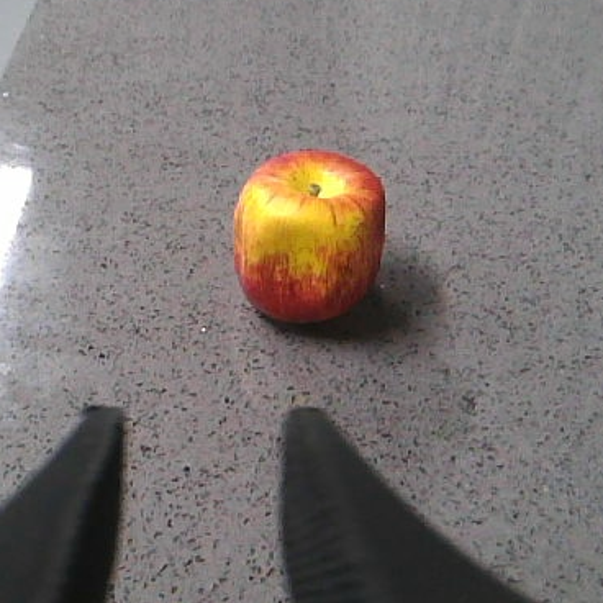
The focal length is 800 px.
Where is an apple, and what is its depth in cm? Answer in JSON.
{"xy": [312, 207], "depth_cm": 33.2}
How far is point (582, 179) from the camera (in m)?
0.454
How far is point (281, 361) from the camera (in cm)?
35.8
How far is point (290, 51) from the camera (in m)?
0.571
